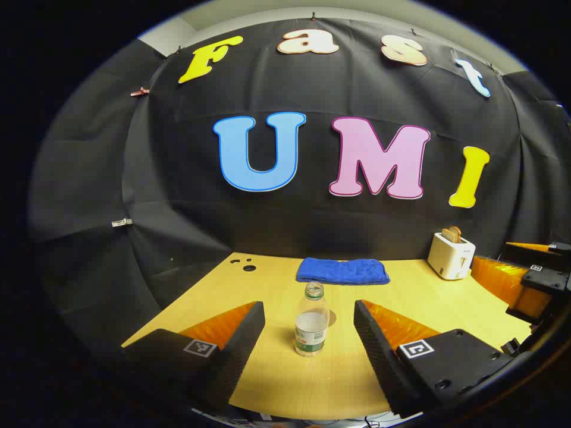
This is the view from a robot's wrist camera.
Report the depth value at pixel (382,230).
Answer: About 635 millimetres.
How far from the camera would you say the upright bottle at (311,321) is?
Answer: About 258 millimetres.
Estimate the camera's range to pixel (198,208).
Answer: About 704 millimetres.
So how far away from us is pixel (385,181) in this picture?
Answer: About 557 millimetres.
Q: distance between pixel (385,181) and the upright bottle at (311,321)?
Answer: About 519 millimetres.
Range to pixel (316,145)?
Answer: About 550 millimetres.
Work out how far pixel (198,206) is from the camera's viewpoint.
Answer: About 699 millimetres.
